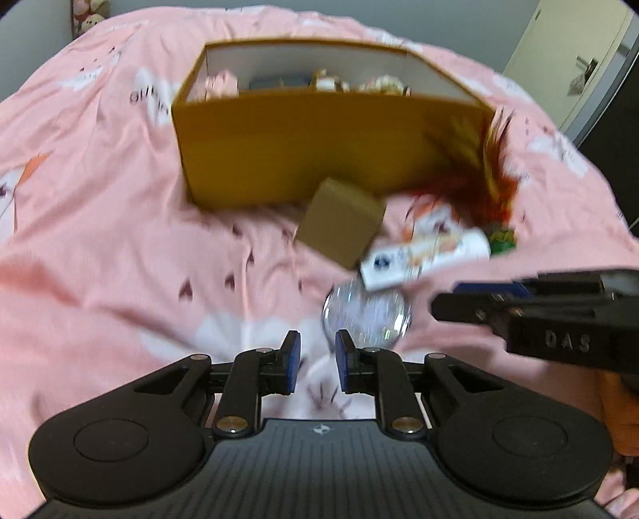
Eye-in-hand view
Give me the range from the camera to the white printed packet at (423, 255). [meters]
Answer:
It's 0.243 meters away.
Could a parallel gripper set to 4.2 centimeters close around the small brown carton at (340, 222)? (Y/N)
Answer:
N
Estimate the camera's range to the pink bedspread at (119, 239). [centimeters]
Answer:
About 19.1 centimeters from the camera.
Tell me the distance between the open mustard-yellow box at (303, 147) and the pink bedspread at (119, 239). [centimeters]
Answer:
Just about 16.7 centimeters.
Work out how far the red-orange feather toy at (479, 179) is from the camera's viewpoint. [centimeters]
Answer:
The depth is 25.0 centimeters.
